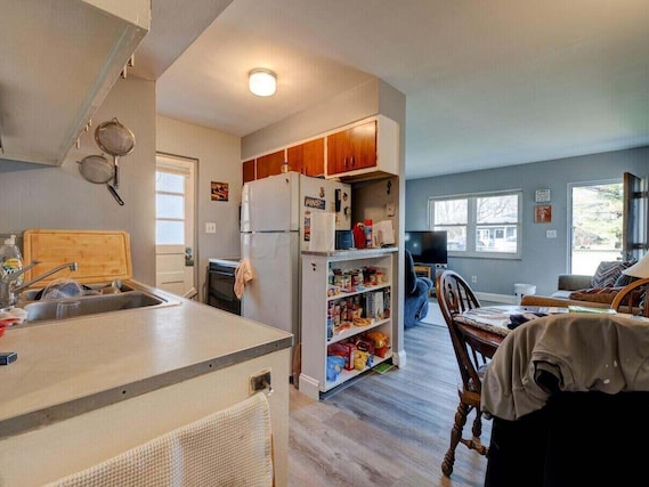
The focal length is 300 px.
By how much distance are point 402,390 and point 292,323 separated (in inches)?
39.9

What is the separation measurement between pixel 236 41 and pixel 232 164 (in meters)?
2.08

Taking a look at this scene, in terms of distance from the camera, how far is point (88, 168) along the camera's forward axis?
1884 mm

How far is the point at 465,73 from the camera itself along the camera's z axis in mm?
2597

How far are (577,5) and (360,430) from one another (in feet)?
9.35

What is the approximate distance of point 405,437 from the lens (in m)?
1.85

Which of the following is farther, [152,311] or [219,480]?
[152,311]

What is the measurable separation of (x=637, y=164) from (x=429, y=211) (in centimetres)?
323

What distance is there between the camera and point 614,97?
299cm

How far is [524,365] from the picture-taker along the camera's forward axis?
912 mm

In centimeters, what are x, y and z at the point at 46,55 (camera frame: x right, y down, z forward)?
(-67, -45, 72)

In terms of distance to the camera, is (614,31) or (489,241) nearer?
(614,31)

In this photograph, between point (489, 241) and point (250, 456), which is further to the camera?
point (489, 241)

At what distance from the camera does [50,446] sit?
0.52 metres

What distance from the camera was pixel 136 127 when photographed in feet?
6.79

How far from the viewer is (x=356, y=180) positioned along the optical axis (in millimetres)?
3062

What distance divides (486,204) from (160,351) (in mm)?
6493

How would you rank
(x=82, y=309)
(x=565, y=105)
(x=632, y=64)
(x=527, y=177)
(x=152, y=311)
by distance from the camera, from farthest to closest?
(x=527, y=177) > (x=565, y=105) > (x=632, y=64) > (x=82, y=309) > (x=152, y=311)

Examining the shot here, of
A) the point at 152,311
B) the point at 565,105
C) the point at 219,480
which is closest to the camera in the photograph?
the point at 219,480

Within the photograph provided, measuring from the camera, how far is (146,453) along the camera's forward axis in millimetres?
552

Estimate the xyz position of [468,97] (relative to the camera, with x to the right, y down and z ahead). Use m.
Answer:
(1.42, -1.44, 3.05)

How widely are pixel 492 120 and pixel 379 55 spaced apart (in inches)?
79.7

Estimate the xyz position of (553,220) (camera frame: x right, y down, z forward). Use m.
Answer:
(3.83, -0.38, 5.19)
